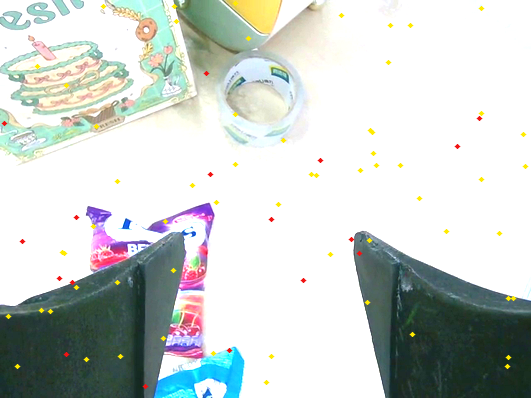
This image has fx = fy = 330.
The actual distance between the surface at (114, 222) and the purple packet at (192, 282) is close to 9.0 cm.
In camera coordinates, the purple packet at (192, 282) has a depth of 30.4 cm.
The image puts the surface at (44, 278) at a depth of 32.3 cm.
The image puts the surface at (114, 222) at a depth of 29.6 cm.
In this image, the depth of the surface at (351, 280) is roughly 36.2 cm.
